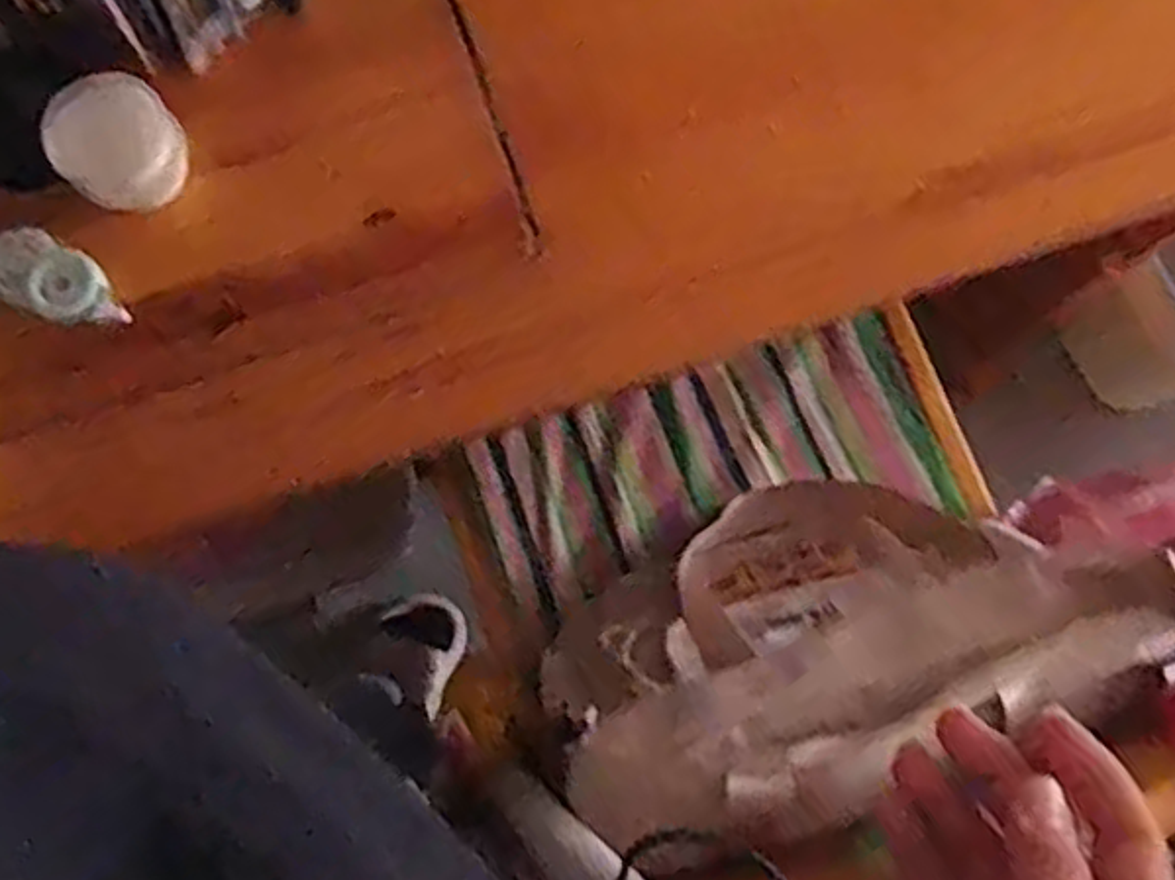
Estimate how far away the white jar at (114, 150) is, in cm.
60.8
